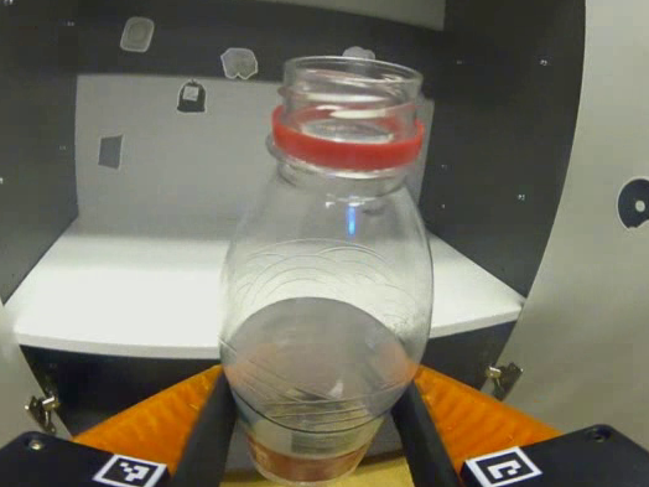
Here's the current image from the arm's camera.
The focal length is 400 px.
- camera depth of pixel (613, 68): 0.234 m.
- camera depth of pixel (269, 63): 0.444 m.
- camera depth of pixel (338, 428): 0.113 m.
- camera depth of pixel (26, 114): 0.264 m.
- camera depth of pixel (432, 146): 0.545 m.
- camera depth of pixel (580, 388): 0.279 m.
